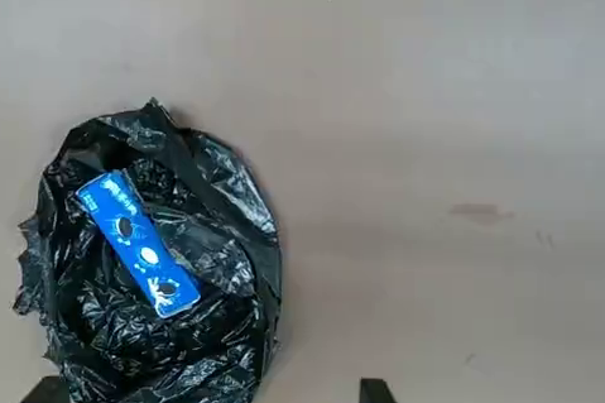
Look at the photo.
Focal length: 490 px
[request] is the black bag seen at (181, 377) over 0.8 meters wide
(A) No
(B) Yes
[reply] A
